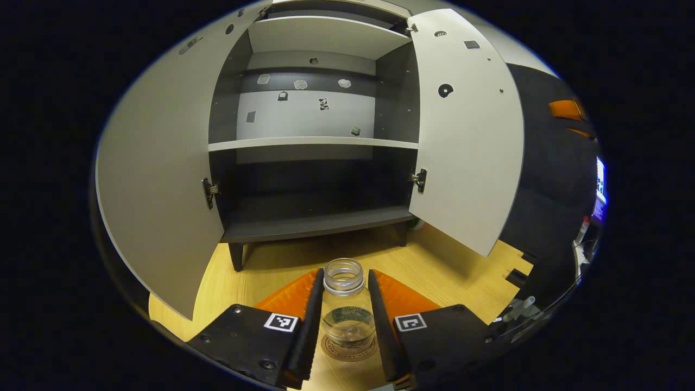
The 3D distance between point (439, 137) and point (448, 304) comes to three hundred ninety-seven millimetres.
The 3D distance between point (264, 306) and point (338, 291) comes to fifty-six millimetres.
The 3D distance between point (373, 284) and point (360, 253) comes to three hundred sixteen millimetres.
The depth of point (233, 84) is two hundred eighty-nine millimetres.
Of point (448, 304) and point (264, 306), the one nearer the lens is point (264, 306).
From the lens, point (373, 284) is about one hundred eighteen millimetres away.
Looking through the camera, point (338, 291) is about one hundred twelve millimetres away.
